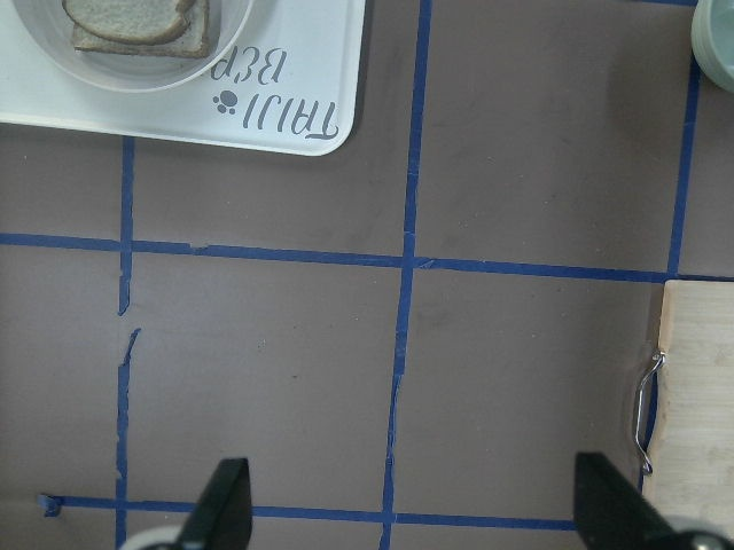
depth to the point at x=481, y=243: 47 cm
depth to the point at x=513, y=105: 46 cm
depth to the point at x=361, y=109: 46 cm
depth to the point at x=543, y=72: 46 cm
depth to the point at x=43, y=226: 46 cm
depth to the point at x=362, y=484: 49 cm
